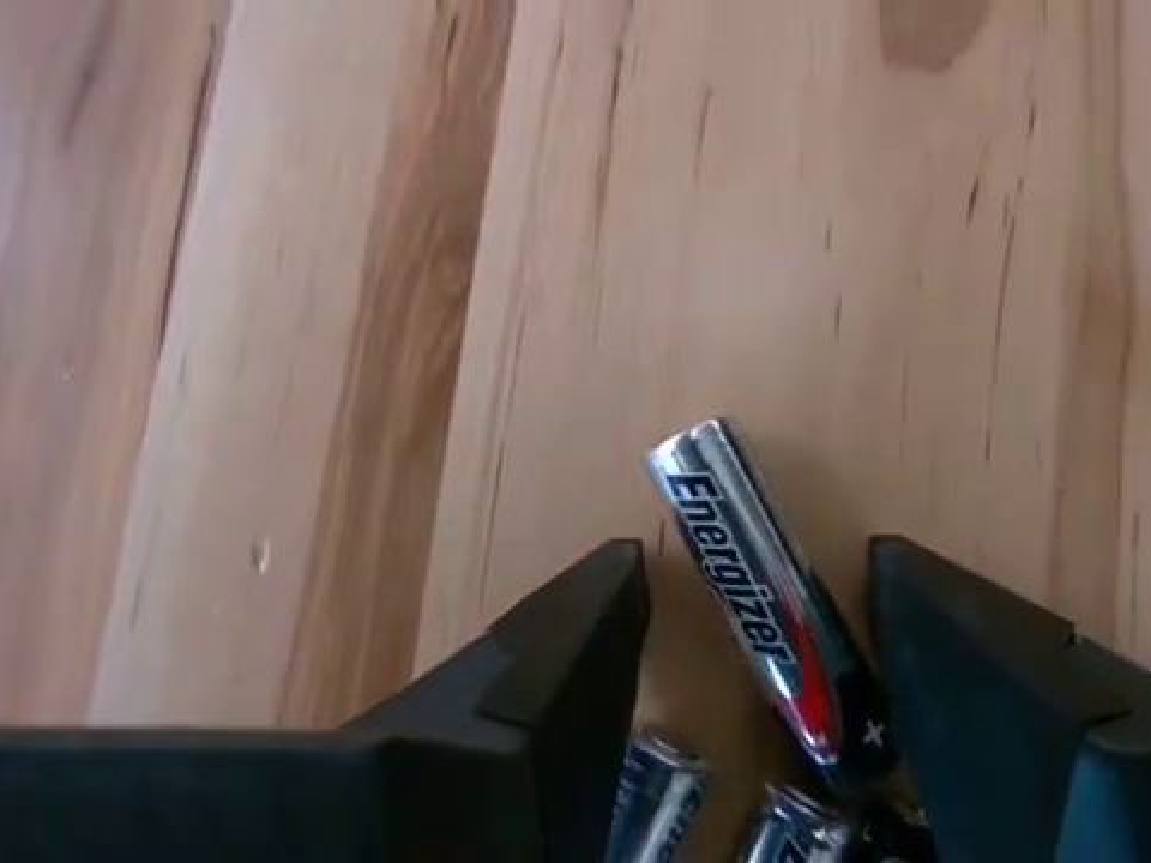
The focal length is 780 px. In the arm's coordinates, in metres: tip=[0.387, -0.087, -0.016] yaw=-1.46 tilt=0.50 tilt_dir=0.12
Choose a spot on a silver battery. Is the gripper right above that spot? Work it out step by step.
Silver battery: at (754, 588)
Spot straight below the gripper: (765, 573)
Error right in the image: about -0.002 m
Error up in the image: about -0.001 m
Image right, in the arm's axes = (cos(yaw), sin(yaw)) = (cos(-1.46), sin(-1.46)) = (0.111, -0.994)
Image up, in the arm's axes = (-sin(yaw), cos(yaw)) = (0.994, 0.111)
Move = error right * image right + error up * image up = -0.002 * (0.111, -0.994) + (-0.001) * (0.994, 0.111) = (-0.001, 0.002) m
New position = tip + move = (0.387, -0.087) + (-0.001, 0.002) = (0.386, -0.085) m
Distance to move = sqrt((-0.001)^2 + 0.002^2) = 0.002 m
Lined up (within 0.02 m)? 0.002 < 0.02, so yes
